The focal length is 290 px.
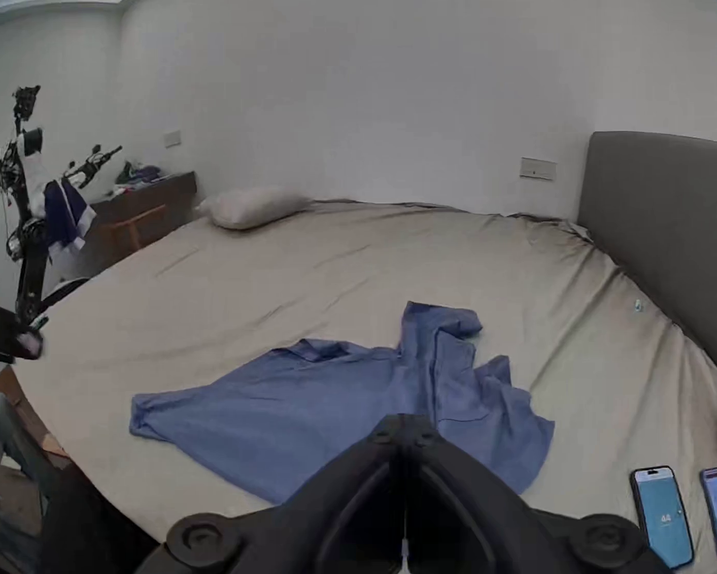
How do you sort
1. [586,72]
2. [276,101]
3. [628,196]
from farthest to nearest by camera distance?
1. [276,101]
2. [586,72]
3. [628,196]

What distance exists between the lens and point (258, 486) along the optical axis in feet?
0.929

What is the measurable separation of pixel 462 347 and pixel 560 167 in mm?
1227

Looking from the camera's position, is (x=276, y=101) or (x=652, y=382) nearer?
(x=652, y=382)

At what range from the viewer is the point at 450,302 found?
61.7 centimetres

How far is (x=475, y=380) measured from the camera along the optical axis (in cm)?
39.9

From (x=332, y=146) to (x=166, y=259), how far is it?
3.106 feet

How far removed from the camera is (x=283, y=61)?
1.232m

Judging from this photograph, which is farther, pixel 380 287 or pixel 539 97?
pixel 539 97

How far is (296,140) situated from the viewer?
143.4 centimetres

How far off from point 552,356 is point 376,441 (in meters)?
0.493

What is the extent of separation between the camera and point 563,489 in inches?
9.09

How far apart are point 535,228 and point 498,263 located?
536mm

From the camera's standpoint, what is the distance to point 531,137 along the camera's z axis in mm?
1096

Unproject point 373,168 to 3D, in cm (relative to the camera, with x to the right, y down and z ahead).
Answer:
(6.3, -59.4, 140.2)

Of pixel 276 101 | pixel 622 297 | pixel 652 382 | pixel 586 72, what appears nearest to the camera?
pixel 652 382

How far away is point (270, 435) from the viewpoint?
1.147ft

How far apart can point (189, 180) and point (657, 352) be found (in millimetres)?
2325

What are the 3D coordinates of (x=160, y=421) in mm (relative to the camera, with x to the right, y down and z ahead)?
(-309, 195, 354)

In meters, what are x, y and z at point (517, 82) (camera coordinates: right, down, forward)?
(0.684, -0.959, 0.993)

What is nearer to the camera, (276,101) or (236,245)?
(236,245)

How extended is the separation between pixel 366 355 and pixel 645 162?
106.0 centimetres

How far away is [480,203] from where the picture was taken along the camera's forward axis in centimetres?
132.9
